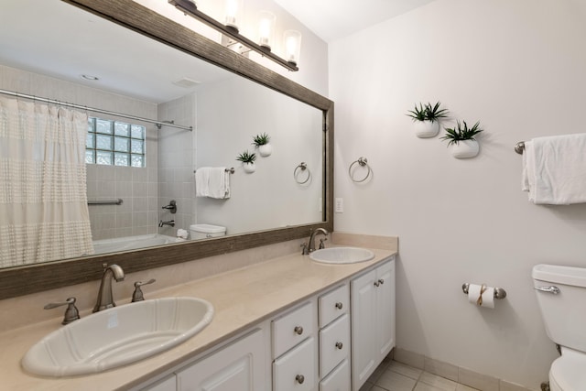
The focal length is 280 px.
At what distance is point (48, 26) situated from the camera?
996 millimetres

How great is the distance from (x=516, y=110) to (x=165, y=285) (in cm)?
206

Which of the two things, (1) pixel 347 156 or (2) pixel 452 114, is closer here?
(2) pixel 452 114

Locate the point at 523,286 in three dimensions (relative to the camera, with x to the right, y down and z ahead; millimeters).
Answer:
(1297, 511, 1592)

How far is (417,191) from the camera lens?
194 centimetres

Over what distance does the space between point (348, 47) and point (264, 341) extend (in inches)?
85.9

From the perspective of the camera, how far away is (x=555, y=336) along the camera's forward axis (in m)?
1.34

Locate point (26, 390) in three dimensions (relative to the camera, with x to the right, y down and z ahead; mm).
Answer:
(-574, 419, 607)

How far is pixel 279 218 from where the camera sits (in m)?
1.94

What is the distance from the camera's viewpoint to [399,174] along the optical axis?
6.61ft

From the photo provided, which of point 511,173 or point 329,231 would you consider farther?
point 329,231

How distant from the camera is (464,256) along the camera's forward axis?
1774 millimetres

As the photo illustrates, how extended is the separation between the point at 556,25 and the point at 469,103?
0.52m

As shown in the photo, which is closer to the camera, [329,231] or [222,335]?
[222,335]

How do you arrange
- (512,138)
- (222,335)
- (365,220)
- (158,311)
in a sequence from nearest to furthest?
(222,335) < (158,311) < (512,138) < (365,220)

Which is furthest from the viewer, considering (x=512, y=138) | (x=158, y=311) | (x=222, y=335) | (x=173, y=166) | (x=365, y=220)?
(x=365, y=220)

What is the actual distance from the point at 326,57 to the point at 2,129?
2113mm

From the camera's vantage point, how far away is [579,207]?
56.2 inches

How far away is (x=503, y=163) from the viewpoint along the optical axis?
164 cm

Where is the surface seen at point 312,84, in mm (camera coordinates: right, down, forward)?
(154, -865, 2207)

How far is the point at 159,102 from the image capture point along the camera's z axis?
51.2 inches

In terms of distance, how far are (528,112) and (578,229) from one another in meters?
0.66

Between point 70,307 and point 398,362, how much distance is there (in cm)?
202
